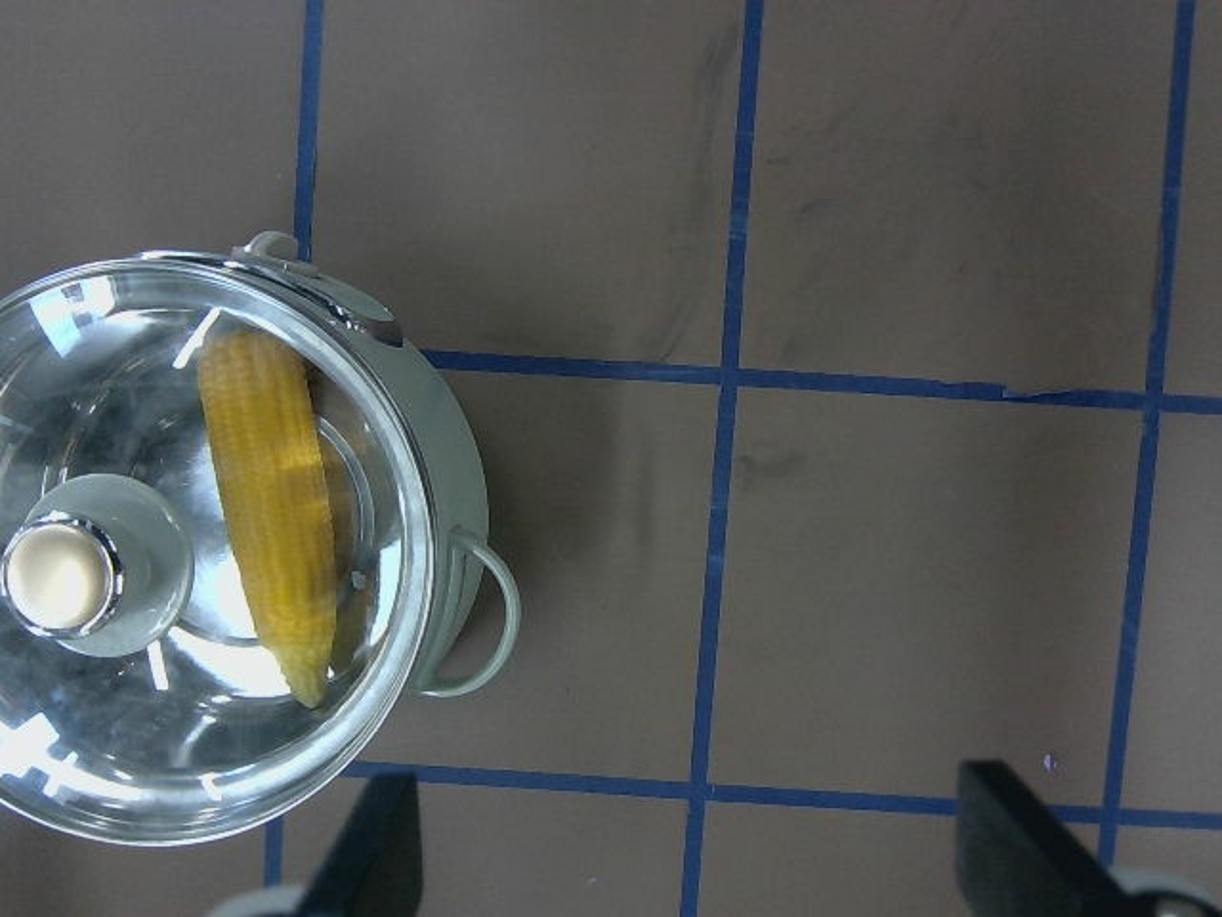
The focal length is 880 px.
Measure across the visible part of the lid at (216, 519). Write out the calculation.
True size: about 24.3 cm
Endpoints: (216, 256), (216, 835)
Size in the image = 835 - 256 = 579 px
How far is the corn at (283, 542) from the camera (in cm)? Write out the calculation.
True size: about 17.0 cm
Endpoints: (242, 330), (315, 705)
Size in the image = sqrt((315 - 242)^2 + (705 - 330)^2) = 382 px
Depth = focal length * true size / size in the image = 880 * 17.0 / 382 = 39.2 cm
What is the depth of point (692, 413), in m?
0.49
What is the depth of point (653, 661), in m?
0.50
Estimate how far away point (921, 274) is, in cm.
47.8
